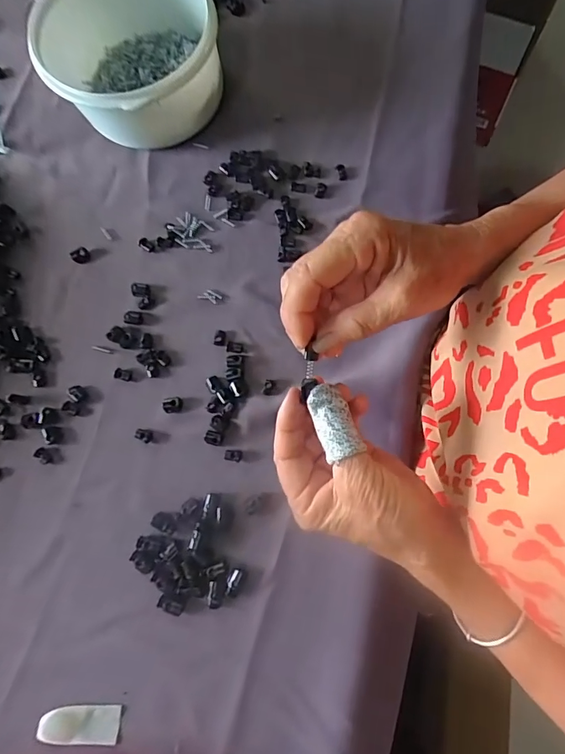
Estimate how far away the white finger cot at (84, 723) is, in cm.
31.7
